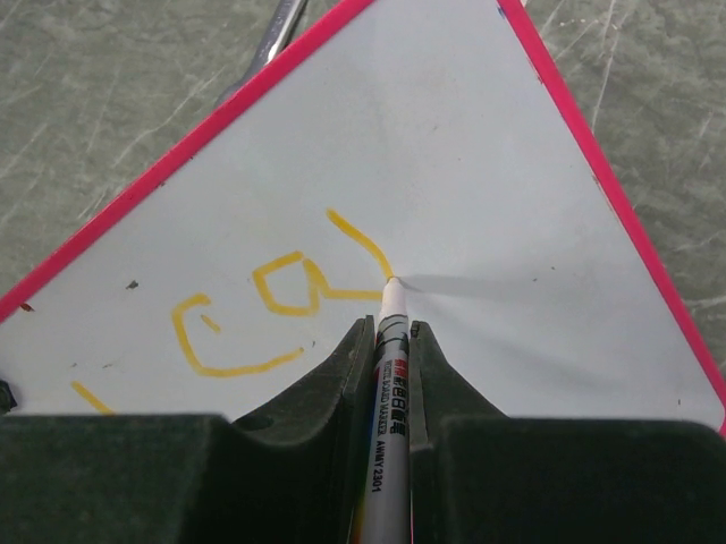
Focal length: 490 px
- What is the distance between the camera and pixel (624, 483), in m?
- Around 0.030m.
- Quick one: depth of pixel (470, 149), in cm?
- It's roughly 16.1cm from the lens.
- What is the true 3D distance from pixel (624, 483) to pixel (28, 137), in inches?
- Straight line: 22.6in.
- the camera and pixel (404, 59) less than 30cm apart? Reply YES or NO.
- YES.
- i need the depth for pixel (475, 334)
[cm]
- The depth is 19.3cm.
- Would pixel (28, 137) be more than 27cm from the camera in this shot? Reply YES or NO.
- YES.
